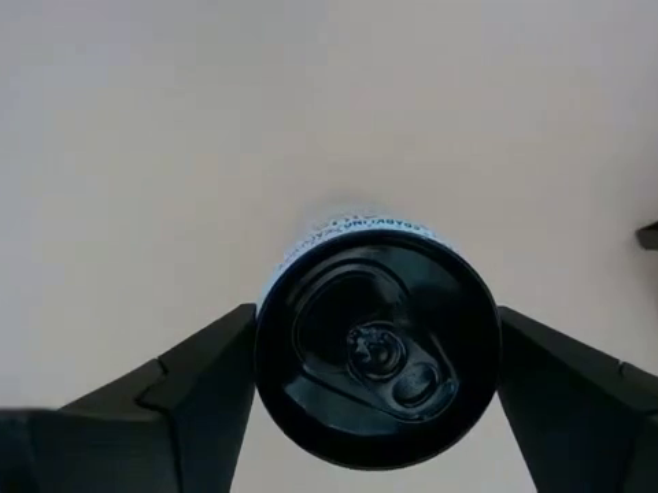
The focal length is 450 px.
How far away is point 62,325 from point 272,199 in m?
0.150

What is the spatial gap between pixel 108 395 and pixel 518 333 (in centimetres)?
7.4

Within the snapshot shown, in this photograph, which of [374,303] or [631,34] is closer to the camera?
[374,303]

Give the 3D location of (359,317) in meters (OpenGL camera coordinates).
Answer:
(0.006, -0.015, -0.093)

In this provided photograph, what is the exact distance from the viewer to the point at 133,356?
26.6 cm

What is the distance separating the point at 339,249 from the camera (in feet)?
0.297

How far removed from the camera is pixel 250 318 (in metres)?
0.095

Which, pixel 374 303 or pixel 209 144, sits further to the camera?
pixel 209 144

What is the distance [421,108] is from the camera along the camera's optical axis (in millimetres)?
249

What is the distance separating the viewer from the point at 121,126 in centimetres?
26.3

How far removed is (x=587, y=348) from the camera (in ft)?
0.264

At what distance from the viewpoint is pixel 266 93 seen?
25.6 cm

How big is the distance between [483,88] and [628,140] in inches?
3.30

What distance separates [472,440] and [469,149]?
161 mm

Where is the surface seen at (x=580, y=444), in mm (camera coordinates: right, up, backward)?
(40, -32, -70)

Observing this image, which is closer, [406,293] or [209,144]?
[406,293]

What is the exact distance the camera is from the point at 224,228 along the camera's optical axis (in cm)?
26.0

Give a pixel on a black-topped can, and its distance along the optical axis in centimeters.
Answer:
(377, 341), 9.3 centimeters
